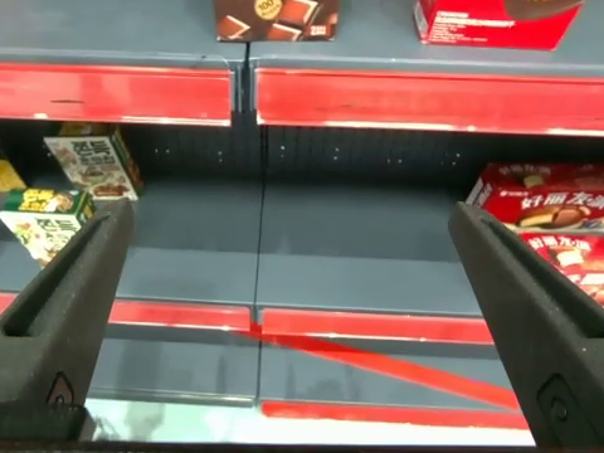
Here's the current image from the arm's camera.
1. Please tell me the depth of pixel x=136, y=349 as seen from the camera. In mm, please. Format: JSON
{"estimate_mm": 924}
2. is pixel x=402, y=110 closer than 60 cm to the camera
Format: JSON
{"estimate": true}
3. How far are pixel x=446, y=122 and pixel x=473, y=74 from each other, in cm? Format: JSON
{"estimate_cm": 3.5}
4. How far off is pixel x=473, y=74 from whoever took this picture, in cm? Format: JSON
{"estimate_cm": 28.6}
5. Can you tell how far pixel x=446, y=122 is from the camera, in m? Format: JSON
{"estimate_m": 0.300}
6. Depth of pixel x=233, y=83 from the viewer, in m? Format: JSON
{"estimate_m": 0.281}
